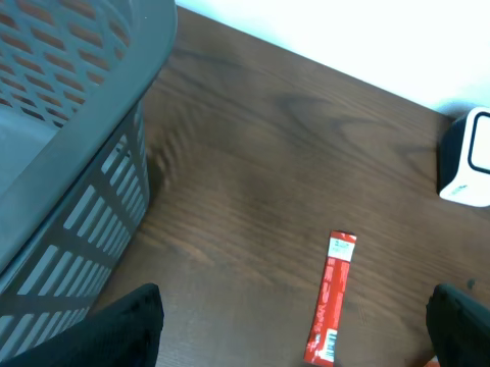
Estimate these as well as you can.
Compared with panning right, does panning the camera left carry more or less chance of the basket at column 65, row 56 blocking the middle of the view? more
Is the basket at column 65, row 56's pixel x-coordinate less than half the image width? yes
